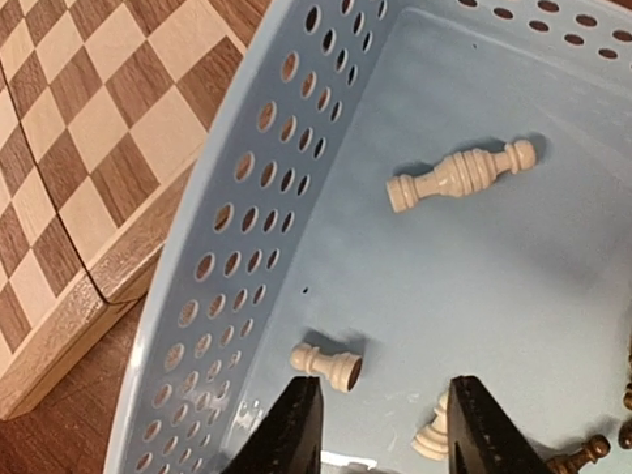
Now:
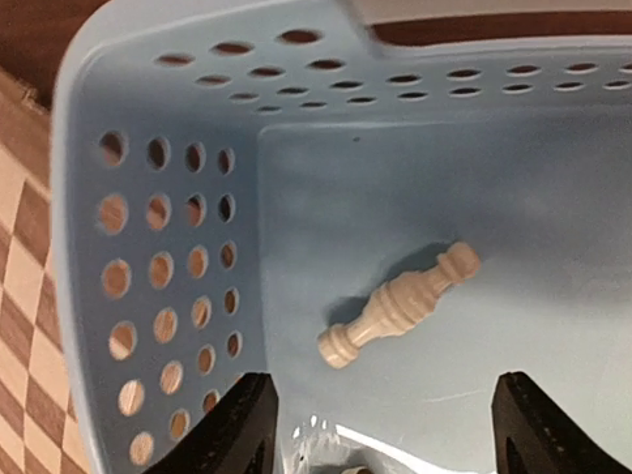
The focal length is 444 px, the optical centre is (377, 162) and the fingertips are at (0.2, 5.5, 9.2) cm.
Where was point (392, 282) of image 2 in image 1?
[466, 152]
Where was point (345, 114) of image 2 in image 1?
[476, 23]
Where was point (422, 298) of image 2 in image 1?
[488, 170]
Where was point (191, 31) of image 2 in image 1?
out of view
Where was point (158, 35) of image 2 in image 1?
out of view
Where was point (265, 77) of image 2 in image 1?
out of view
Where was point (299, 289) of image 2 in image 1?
[380, 137]
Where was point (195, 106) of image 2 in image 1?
out of view
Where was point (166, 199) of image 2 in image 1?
out of view
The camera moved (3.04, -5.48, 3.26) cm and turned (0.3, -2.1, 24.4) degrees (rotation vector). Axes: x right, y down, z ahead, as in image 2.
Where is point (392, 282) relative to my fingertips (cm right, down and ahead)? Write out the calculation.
Match in image 1: (466, 152)
Lens distortion: small
Corrected for the turn = (466, 152) rotated by (-0.3, 2.1, -24.4) degrees = (471, 115)
Shift in y = 115 - 282 = -167 px
Pixels from centre = 115 - 162 = -47 px
Depth = (focal length * move down - pixels from centre * move ahead) / shift = (444 * (-5.48) - (-47) * 3.26) / (-167) = (-2433.12 - (-153.22)) / (-167) = -2279.9 / (-167) = 13.7 cm
Right of the camera = (x - centre x) * depth / focal length = (392 - 377) * 13.7 / 444 = 0.5 cm
Down from the camera = (y - centre y) * depth / focal length = (282 - 162) * 13.7 / 444 = 3.7 cm
From the fingertips = (right, down, depth) - fingertips = (0.5, 3.7, 13.7) - (0.2, 5.5, 9.2) = (0.3, -1.8, 4.5) cm
Between the fingers? no
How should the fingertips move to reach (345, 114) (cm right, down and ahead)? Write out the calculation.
Match in image 1: (476, 23)
Lens distortion: too large to triangulate
Estimated depth: about 13.9 cm
Right of the camera = (x - centre x) * depth / focal length = (345 - 377) * 13.9 / 444 = -1.0 cm
Down from the camera = (y - centre y) * depth / focal length = (114 - 162) * 13.9 / 444 = -1.5 cm
From the fingertips = (right, down, depth) - fingertips = (-1.0, -1.5, 13.9) - (0.2, 5.5, 9.2) = (-1.2, -7.0, 4.7) cm
Between the fingers? no
